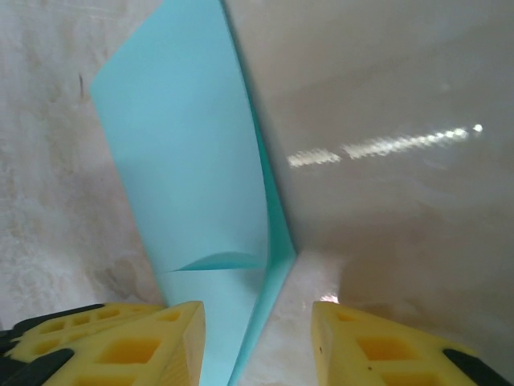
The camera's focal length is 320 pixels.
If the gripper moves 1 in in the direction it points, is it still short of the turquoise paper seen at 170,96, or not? Yes.
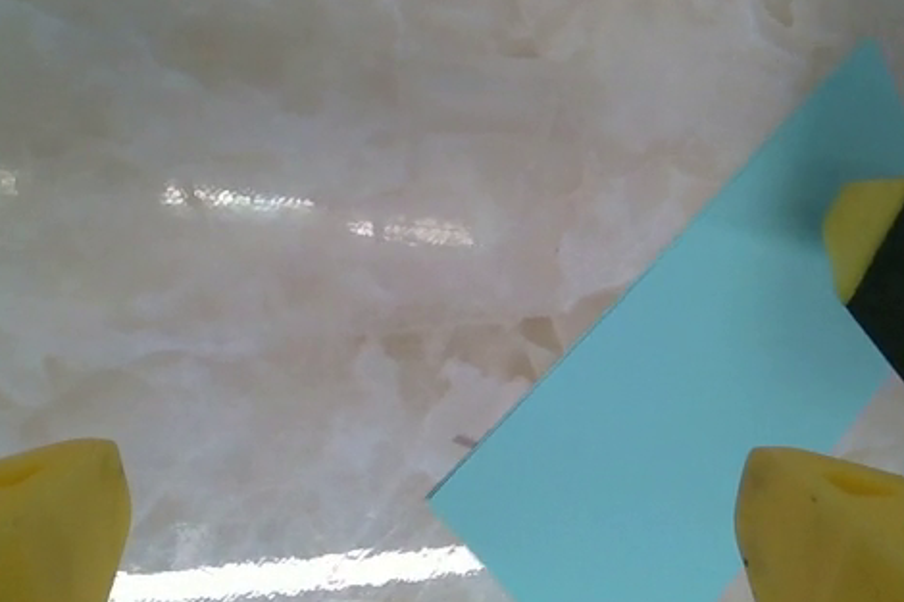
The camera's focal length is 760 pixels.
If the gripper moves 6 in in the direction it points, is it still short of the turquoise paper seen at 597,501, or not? No.
